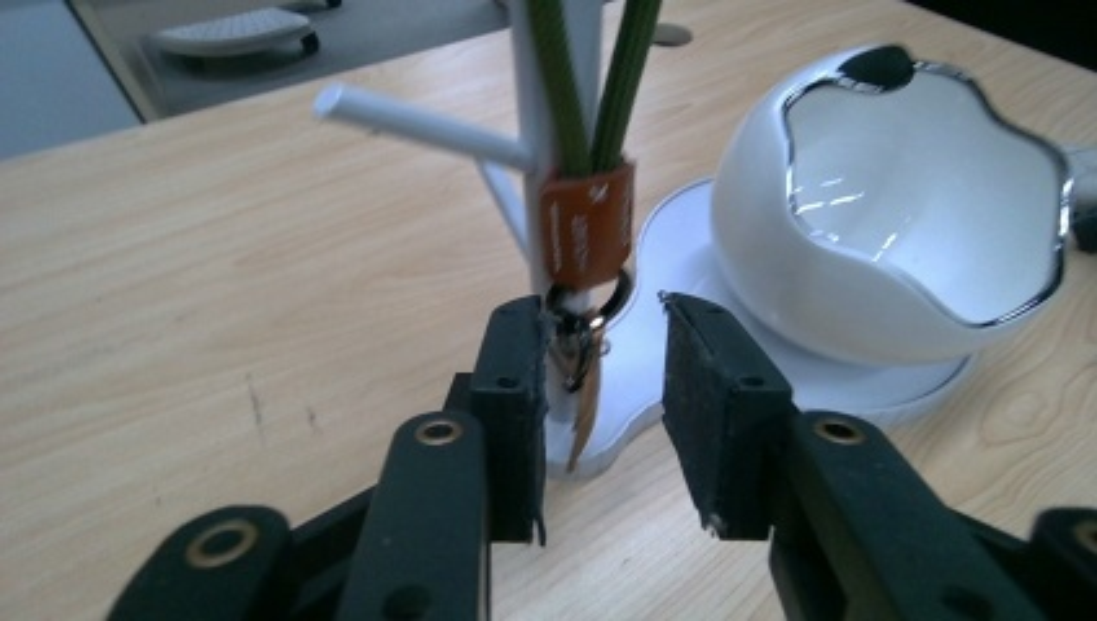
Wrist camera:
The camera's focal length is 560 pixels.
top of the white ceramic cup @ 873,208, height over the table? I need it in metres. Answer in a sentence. The top of the white ceramic cup @ 873,208 is 0.116 m above the table.
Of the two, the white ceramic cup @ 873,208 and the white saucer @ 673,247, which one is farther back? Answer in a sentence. In terms of distance to the camera, between the white ceramic cup @ 873,208 and the white saucer @ 673,247 the larger belongs to the white saucer.
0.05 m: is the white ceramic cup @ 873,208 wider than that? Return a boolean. true
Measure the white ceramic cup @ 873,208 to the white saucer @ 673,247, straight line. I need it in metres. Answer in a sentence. The segment joining the white ceramic cup @ 873,208 and the white saucer @ 673,247 has a length of 0.096 m.
